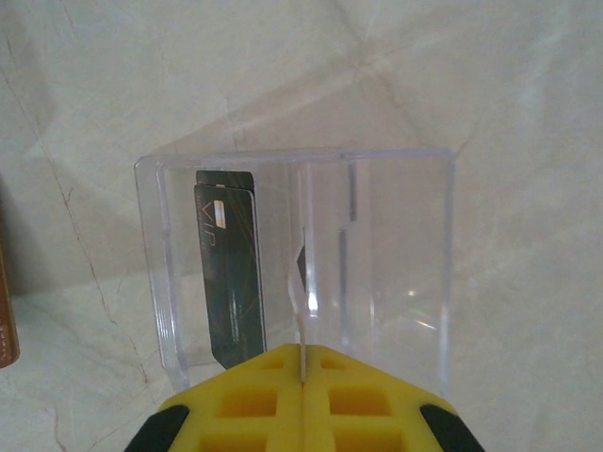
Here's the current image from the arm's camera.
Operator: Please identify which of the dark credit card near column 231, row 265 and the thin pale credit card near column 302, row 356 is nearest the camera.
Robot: It's the thin pale credit card.
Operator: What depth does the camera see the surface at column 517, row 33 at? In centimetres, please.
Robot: It's 18.6 centimetres away.
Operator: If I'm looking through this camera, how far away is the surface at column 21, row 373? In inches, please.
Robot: Estimated at 6.9 inches.
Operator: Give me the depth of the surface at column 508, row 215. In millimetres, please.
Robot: It's 205 millimetres away.
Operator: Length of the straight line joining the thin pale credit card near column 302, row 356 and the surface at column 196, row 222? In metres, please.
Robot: Looks like 0.110 metres.
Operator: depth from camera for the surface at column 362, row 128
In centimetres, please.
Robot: Around 18.2 centimetres.
